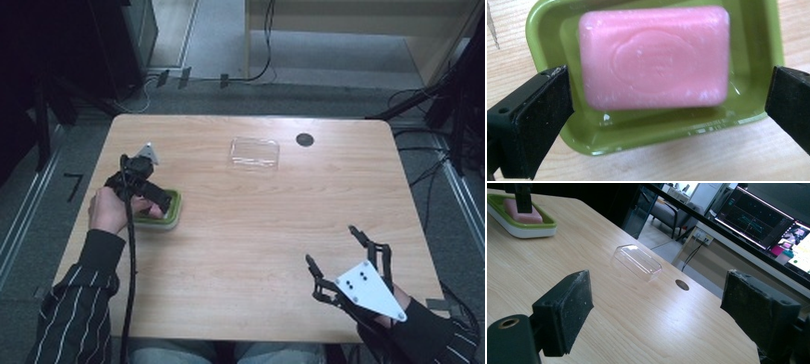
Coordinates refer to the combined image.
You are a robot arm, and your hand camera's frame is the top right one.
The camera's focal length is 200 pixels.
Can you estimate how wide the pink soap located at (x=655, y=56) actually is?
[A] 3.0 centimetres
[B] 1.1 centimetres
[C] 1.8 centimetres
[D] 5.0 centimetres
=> D
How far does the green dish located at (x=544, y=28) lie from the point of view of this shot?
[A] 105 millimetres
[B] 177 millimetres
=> A
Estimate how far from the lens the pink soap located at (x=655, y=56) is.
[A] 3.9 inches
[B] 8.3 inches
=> A
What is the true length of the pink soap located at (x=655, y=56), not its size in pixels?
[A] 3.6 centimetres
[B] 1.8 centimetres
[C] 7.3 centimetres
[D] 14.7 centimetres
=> C
